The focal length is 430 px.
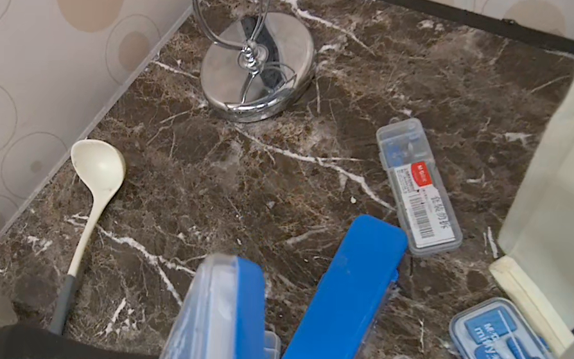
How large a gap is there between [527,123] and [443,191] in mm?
103

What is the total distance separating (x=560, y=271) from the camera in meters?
0.278

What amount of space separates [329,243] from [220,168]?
151 millimetres

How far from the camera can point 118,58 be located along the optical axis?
2.059ft

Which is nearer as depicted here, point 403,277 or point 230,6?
point 403,277

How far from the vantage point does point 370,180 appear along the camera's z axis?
45.1 centimetres

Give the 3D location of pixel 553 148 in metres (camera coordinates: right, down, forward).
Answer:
(0.116, -0.012, 0.220)

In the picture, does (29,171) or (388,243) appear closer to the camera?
(388,243)

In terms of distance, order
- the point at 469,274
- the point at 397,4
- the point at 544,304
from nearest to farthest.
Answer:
1. the point at 544,304
2. the point at 469,274
3. the point at 397,4

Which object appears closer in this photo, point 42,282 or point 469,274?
point 469,274

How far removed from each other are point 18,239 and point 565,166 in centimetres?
56.6

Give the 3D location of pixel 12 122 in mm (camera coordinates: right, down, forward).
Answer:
(-374, -73, 531)

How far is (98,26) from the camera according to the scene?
582 millimetres

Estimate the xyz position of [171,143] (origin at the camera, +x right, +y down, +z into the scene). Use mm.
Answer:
(-148, -42, 526)

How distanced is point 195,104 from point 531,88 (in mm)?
355

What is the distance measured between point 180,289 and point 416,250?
229 millimetres

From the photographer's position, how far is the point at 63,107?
1.917 feet

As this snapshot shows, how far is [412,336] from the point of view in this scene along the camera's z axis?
1.241 feet

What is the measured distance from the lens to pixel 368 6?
55.5 centimetres

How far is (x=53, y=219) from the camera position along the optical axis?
51.5 cm

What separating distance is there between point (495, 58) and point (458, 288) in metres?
0.227

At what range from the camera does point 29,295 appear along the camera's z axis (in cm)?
47.0

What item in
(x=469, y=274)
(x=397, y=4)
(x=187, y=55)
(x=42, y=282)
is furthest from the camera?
(x=187, y=55)
